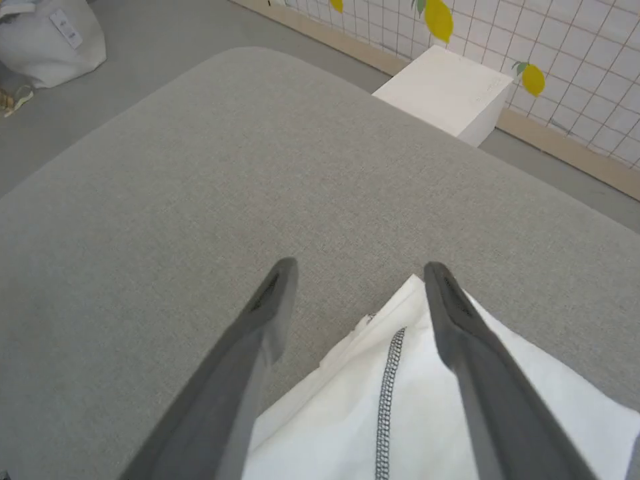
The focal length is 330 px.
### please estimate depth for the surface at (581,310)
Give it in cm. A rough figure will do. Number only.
23

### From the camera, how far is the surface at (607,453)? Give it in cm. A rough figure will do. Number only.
17

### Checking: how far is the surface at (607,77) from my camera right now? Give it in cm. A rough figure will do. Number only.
56

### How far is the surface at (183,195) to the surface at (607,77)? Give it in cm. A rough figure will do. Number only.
76

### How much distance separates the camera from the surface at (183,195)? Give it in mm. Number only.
333

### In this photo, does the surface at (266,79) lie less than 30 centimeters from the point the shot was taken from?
No

